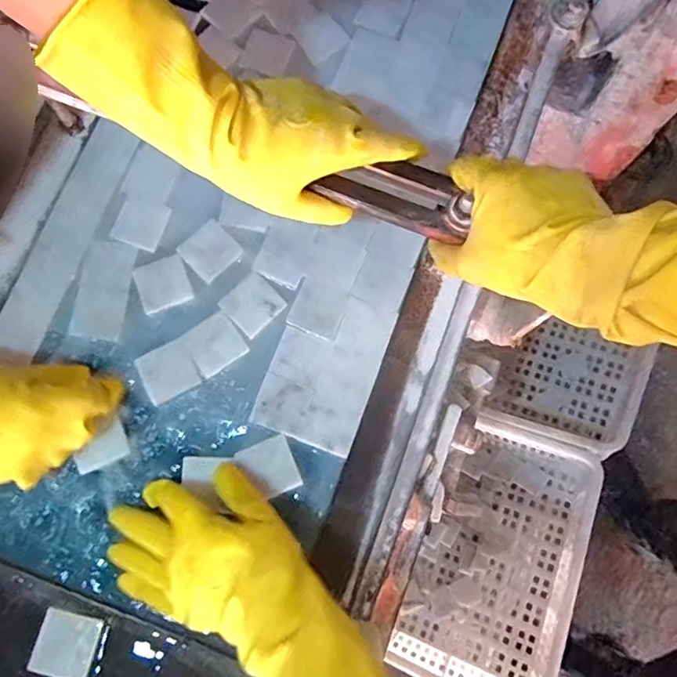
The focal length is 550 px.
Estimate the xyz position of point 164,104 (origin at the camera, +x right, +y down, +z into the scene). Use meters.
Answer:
(-0.111, -0.149, 0.354)

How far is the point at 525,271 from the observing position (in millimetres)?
384

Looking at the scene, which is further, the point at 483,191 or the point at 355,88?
the point at 355,88

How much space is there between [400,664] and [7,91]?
3.083ft

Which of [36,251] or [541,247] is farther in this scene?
[36,251]

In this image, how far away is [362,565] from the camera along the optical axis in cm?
50.1

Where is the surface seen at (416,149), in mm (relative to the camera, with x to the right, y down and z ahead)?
(62, -152, 443)

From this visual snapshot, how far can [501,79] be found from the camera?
1.936 feet

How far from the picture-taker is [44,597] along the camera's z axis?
48.2 cm

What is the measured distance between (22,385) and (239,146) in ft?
0.833

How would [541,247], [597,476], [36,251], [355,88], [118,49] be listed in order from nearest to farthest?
[118,49] → [541,247] → [36,251] → [355,88] → [597,476]

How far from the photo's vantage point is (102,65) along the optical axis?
1.079 ft

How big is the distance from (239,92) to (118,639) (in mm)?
455

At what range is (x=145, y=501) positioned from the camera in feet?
1.631

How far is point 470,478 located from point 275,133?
86.9 cm

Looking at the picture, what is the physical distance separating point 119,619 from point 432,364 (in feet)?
1.181

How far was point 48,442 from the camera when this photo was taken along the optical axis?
17.54 inches

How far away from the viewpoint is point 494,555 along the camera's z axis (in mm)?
1043

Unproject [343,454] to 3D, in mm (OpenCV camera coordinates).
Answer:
(5, 108, 513)

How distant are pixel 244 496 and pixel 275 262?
22.0cm

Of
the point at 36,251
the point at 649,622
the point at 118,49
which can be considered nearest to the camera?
the point at 118,49

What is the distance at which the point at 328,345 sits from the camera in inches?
20.92

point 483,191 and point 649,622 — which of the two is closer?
point 483,191
